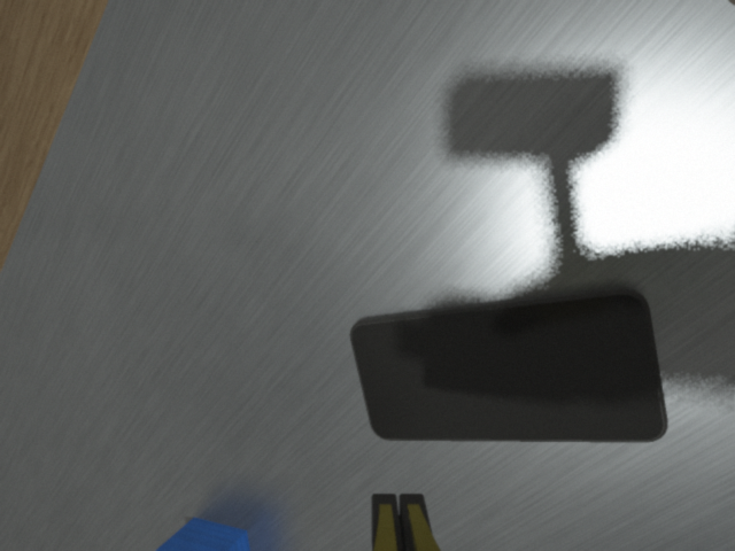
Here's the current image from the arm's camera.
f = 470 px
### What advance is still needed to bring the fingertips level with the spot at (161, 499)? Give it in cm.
About 21.2 centimeters

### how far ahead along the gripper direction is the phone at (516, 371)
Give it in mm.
About 77 millimeters

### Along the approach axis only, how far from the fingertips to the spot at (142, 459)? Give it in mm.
About 215 millimeters

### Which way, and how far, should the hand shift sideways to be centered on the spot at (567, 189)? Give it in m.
Right 0.077 meters

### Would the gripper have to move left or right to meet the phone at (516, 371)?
Right

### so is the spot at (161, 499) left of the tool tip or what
Yes

